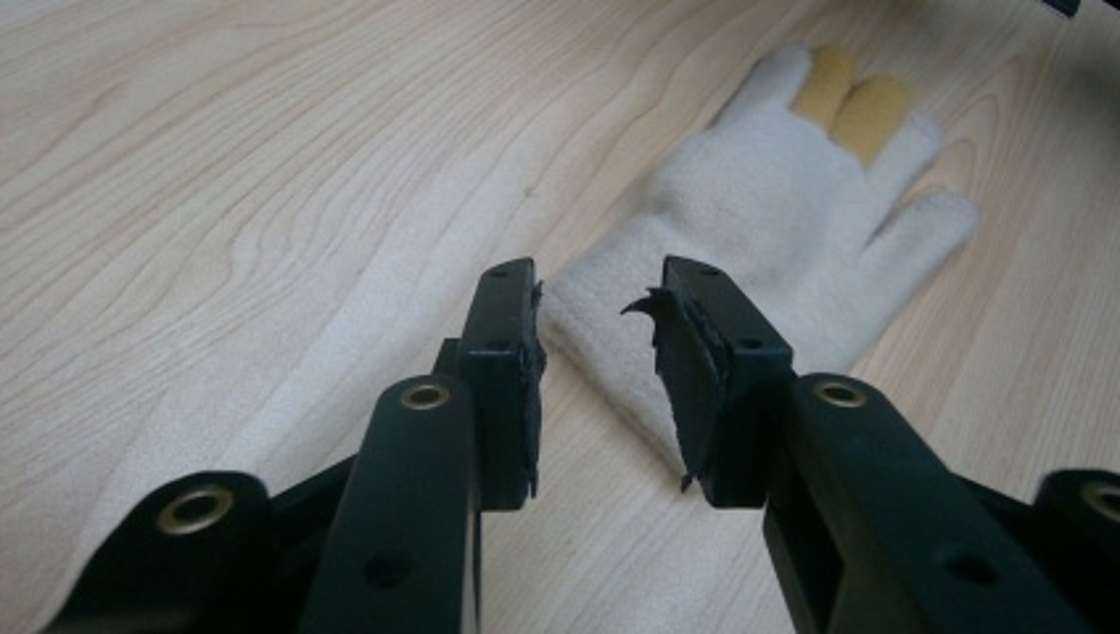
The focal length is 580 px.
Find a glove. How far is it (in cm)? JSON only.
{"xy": [767, 202], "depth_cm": 18.3}
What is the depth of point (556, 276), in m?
0.172
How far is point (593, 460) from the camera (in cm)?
16.1
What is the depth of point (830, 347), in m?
0.189
